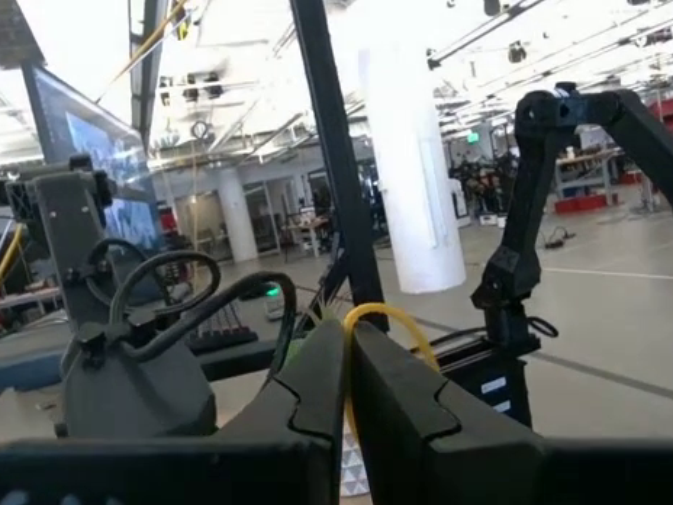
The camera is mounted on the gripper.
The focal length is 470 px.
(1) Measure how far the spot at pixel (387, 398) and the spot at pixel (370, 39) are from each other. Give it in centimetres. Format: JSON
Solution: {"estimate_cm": 422.9}
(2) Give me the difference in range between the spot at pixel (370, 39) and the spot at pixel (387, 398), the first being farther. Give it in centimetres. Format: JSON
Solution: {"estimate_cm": 383.2}
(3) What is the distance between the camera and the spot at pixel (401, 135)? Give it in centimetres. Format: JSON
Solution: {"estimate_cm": 398.3}
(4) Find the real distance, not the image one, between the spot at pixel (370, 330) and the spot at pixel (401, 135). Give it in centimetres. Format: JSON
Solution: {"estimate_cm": 404.1}
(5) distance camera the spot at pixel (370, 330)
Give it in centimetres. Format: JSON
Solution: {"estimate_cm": 10.1}
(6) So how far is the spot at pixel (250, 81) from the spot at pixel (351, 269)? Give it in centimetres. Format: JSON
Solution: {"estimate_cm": 480.6}
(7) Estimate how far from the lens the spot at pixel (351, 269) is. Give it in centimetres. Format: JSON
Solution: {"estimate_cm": 64.5}
